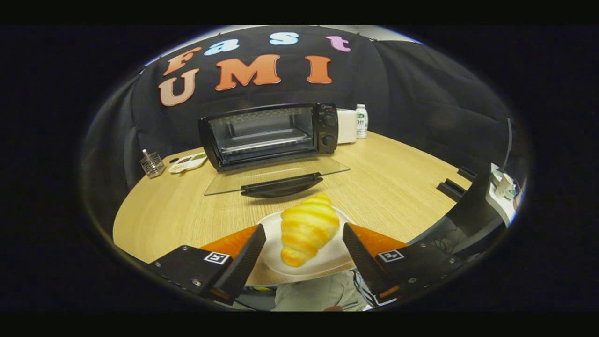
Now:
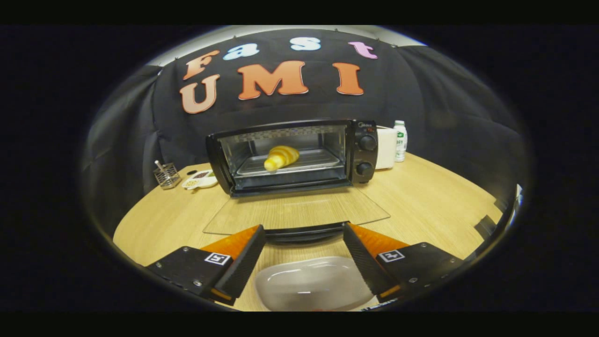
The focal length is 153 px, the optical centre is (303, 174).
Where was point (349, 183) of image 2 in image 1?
[317, 152]
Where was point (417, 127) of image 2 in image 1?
[382, 110]
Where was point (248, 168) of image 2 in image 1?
[231, 146]
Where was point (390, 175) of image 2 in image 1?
[354, 148]
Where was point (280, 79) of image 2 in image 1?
[255, 71]
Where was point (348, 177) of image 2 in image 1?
[316, 147]
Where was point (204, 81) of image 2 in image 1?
[183, 75]
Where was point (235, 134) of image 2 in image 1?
[221, 117]
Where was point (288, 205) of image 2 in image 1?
[269, 172]
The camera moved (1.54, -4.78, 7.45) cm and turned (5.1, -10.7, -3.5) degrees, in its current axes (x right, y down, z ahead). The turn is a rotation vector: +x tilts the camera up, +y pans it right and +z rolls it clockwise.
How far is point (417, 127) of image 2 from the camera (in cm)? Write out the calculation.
Match in image 1: (382, 110)
Lens distortion: too large to triangulate
Depth by eye ≈ 79.7 cm
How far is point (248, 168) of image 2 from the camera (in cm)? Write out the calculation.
Match in image 1: (231, 146)
Lens distortion: too large to triangulate
Depth by eye ≈ 34.5 cm
